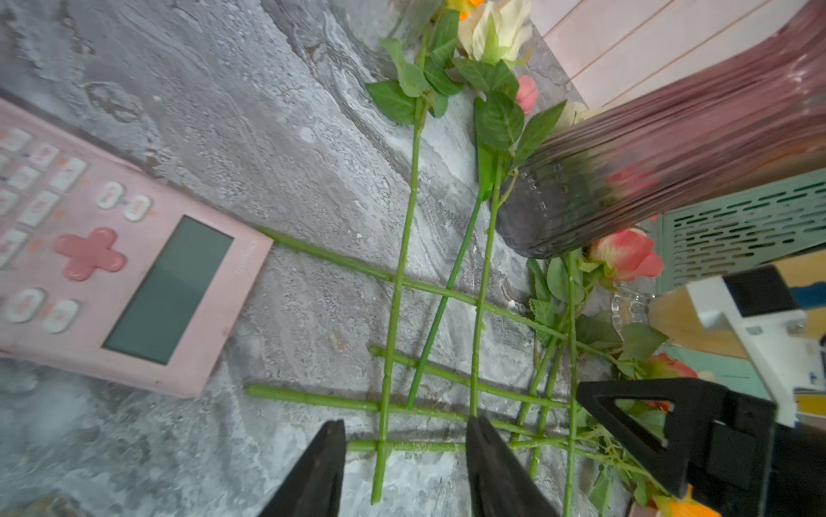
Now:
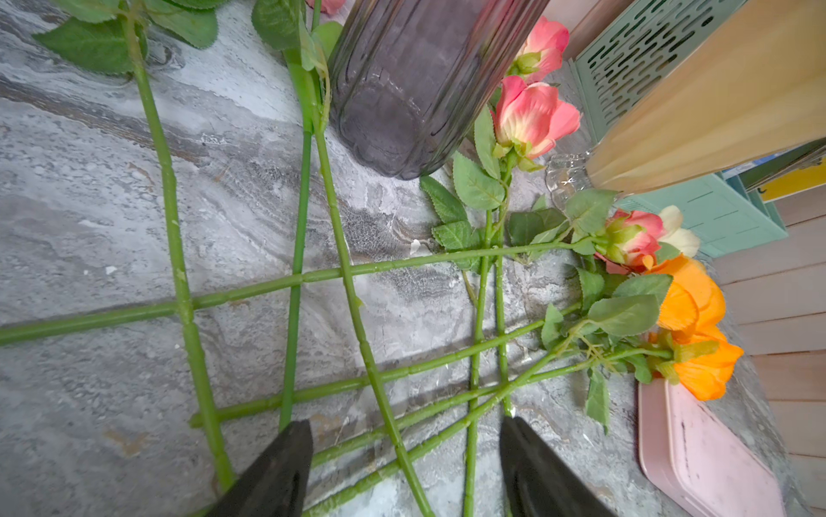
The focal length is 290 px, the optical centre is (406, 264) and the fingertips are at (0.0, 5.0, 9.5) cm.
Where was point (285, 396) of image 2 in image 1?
[421, 364]
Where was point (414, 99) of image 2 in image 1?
[545, 203]
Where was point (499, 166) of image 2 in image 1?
[583, 276]
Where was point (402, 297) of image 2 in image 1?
[493, 336]
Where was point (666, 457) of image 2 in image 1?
out of view
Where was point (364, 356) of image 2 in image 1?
[473, 367]
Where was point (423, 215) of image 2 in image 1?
[523, 285]
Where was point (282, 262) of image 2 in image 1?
[436, 275]
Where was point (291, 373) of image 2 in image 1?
[426, 351]
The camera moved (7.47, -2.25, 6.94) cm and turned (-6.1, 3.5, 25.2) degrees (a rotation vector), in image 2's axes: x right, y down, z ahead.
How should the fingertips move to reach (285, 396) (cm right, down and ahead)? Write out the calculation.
Same point in image 1: (421, 364)
Lens distortion: small
With the camera's turn undone = (421, 364) rotated by (6.1, -3.5, -25.2) degrees = (437, 320)
Shift in x = 437 − 285 = 152 px
Pixels from centre = 437 − 406 = 31 px
Depth = (focal length × move right − pixels from centre × move ahead) / shift = (290 × 7.47 − 31 × 6.94) / 152 = (2166.3 − 215.14) / 152 = 1951.16 / 152 = 12.8 cm
Right of the camera ≈ -5.4 cm
Down from the camera ≈ 5.5 cm
From the fingertips = (right, down, depth) − fingertips = (-5.4, 5.5, 12.8) − (0.0, 5.0, 9.5) = (-5.4, 0.5, 3.3) cm
Would the fingertips close on that exact spot? no
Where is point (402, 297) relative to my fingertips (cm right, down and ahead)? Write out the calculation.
Same point in image 1: (493, 336)
Lens distortion: small
With the camera's turn undone = (493, 336) rotated by (6.1, -3.5, -25.2) degrees = (488, 265)
Shift in x = 488 − 402 = 86 px
Pixels from centre = 488 − 406 = 82 px
Depth = (focal length × move right − pixels from centre × move ahead) / shift = (290 × 7.47 − 82 × 6.94) / 86 = (2166.3 − 569.08) / 86 = 1597.22 / 86 = 18.6 cm
Right of the camera = (x − centre x) × depth / focal length = (402 − 406) × 18.6 / 290 = -0.3 cm
Down from the camera = (y − centre y) × depth / focal length = (297 − 264) × 18.6 / 290 = 2.1 cm
From the fingertips = (right, down, depth) − fingertips = (-0.3, 2.1, 18.6) − (0.0, 5.0, 9.5) = (-0.3, -2.9, 9.1) cm
Would the fingertips close on that exact spot? no
